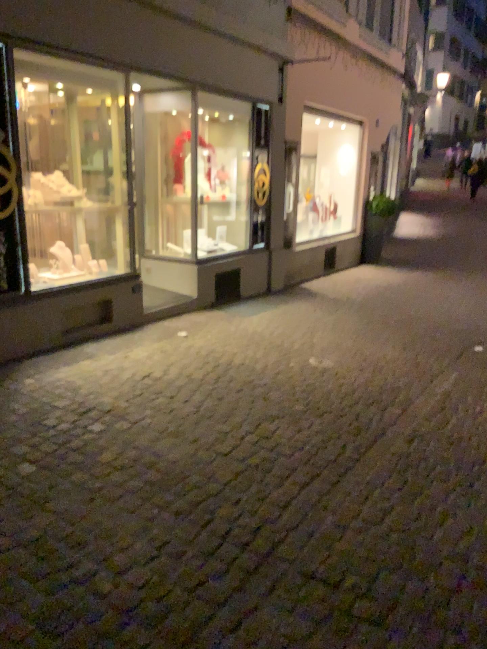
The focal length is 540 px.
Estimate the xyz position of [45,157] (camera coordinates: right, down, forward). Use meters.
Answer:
(-1.64, -1.33, 4.52)

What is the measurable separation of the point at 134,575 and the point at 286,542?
637 millimetres

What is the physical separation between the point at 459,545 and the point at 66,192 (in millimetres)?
4039

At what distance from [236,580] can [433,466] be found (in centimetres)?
142

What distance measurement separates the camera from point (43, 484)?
8.21ft

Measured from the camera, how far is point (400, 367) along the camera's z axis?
4.75m

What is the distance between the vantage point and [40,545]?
6.85 feet

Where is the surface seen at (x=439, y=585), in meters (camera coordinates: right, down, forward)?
(0.73, 0.99, 2.01)

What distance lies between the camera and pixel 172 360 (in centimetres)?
436

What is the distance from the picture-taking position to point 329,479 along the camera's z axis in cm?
279

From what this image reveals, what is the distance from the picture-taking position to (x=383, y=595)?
1949 millimetres

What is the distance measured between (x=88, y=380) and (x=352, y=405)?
186cm

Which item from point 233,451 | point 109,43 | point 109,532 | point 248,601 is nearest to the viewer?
point 248,601

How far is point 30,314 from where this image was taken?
167 inches

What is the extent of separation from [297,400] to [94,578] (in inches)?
82.3

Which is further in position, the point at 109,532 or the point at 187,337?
the point at 187,337

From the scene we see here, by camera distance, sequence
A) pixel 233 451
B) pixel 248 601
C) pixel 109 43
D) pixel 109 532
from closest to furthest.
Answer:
pixel 248 601 → pixel 109 532 → pixel 233 451 → pixel 109 43

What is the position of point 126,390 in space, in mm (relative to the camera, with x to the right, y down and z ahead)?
(-784, 495, 3680)

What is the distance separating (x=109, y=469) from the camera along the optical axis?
2.67 m

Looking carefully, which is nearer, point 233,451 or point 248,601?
point 248,601

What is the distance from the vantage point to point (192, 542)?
219 cm

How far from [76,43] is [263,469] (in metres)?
3.61
